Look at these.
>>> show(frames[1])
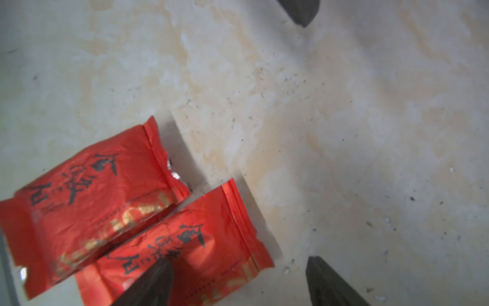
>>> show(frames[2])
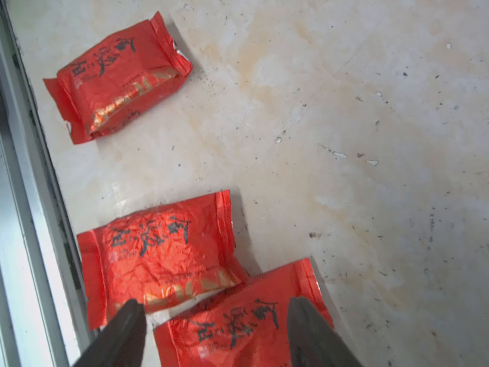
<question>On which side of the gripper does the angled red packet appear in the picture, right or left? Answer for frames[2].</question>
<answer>left</answer>
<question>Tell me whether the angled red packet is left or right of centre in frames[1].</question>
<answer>left</answer>
